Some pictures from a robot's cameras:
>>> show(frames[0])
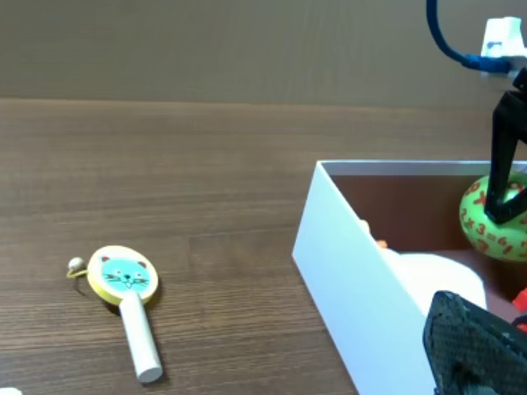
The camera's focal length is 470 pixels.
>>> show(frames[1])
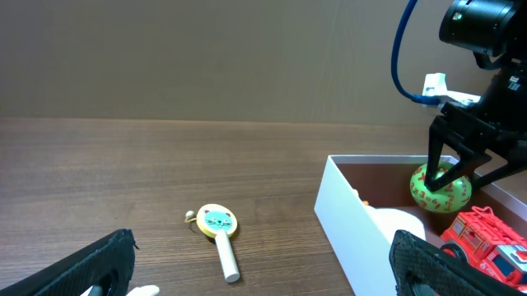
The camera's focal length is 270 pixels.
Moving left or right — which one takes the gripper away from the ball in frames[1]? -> left
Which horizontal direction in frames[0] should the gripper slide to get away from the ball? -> left
